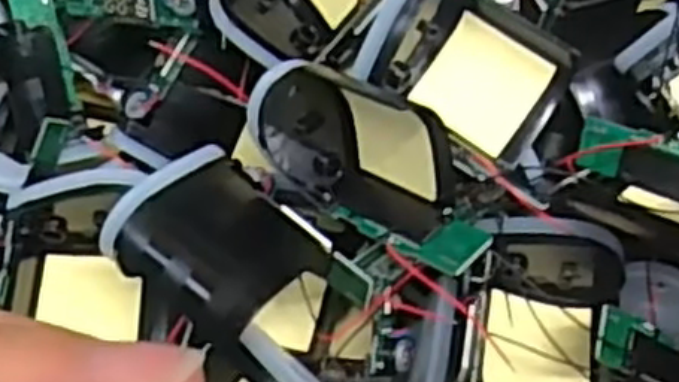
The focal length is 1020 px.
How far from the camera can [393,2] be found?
0.726 ft

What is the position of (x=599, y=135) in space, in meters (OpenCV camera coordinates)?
(0.063, -0.013, 0.243)

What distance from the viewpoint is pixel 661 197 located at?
0.757 ft

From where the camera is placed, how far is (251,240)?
22.0 centimetres

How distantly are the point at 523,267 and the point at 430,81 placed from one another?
0.160 ft

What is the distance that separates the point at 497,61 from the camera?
0.232 metres

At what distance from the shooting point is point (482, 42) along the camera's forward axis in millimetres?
233

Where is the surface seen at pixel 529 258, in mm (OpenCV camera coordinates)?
(45, 16, 238)

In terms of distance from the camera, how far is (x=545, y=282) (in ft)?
0.783

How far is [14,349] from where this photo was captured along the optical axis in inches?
3.85

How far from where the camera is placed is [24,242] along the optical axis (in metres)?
0.237

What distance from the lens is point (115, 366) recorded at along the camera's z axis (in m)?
0.098

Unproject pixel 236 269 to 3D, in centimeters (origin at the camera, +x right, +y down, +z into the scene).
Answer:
(-2.1, 1.6, 21.3)

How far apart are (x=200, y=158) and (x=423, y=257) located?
0.194ft

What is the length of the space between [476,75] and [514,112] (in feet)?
0.041

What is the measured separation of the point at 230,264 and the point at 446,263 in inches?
1.78

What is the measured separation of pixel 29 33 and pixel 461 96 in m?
0.141

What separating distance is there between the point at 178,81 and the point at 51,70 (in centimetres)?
5.1
